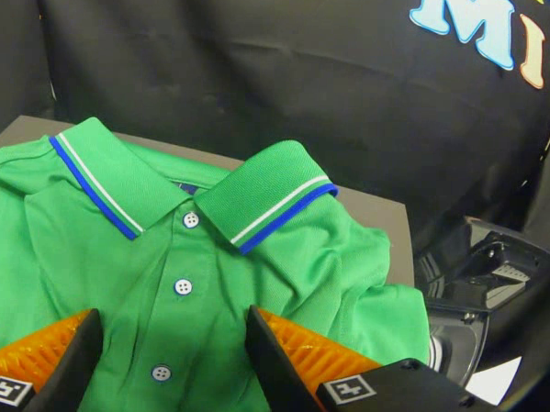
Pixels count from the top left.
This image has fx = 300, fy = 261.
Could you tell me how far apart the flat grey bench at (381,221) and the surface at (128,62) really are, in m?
Approximately 0.670m.
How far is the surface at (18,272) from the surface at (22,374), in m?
~0.098m
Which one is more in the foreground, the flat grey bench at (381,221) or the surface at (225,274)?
The surface at (225,274).
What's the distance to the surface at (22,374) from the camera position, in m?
0.059m or so.
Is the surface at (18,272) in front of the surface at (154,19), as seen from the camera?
yes
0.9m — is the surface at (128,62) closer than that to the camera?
yes
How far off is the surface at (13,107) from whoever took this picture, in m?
Approximately 0.456m.
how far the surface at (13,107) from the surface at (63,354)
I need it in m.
Looks like 0.710m.
